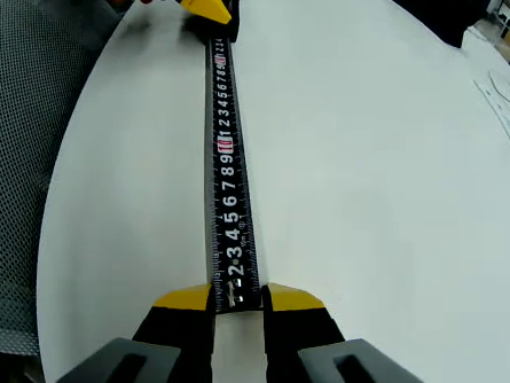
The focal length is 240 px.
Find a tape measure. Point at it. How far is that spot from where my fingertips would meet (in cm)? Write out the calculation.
Where the fingertips would meet: at (238, 283), depth ≈ 12.5 cm
Tape measure: at (236, 284), depth ≈ 11.4 cm
Forward = object depth - fingertip depth = 11.4 - 12.5 = -1.1 cm
Right of the fingertips ≈ -0.1 cm
Down from the fingertips ≈ -0.5 cm
Distance = √(forward² + right² + down²) = √((-1.1)² + (-0.1)² + (-0.5)²) = 1.2 cm
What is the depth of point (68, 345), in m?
0.103
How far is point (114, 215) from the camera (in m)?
0.150
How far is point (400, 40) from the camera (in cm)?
26.9
